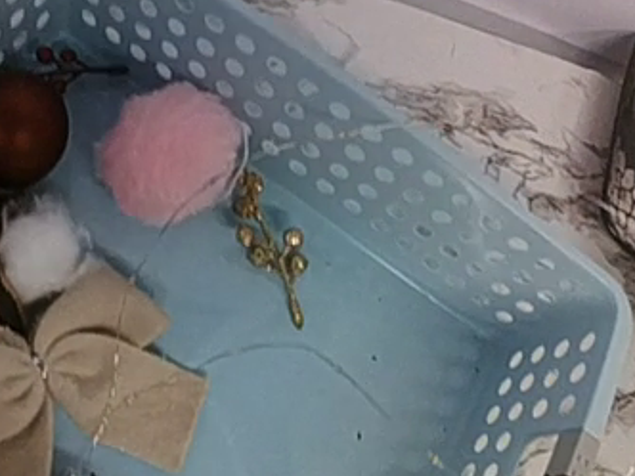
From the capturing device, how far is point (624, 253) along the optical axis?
0.37 metres

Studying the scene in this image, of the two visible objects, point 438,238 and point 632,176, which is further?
point 632,176

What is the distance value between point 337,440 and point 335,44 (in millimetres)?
209

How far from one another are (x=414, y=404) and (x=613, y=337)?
0.10 m

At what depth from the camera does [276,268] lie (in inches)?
11.12

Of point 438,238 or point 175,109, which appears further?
point 438,238

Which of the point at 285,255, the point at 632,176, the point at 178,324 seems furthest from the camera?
the point at 632,176

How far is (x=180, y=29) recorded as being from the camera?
249mm

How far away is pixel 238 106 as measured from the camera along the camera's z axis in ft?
0.88

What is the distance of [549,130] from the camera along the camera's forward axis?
15.00 inches

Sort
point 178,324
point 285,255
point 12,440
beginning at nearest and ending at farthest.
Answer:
1. point 12,440
2. point 178,324
3. point 285,255

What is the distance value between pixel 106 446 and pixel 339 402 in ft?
0.33

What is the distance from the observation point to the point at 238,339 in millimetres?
270

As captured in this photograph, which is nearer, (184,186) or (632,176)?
(184,186)

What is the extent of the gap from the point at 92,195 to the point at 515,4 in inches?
12.42

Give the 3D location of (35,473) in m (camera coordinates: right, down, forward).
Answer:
(-0.105, 0.090, 0.216)

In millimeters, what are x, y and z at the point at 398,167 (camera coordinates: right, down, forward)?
(32, -28, 252)

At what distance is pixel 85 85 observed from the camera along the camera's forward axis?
28.3 cm

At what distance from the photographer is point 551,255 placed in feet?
0.81

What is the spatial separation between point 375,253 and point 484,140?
0.11 m

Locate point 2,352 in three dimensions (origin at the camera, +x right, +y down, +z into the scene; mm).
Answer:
(-114, 43, 213)

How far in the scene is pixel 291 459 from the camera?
0.856 ft

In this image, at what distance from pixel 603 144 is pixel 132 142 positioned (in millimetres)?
305
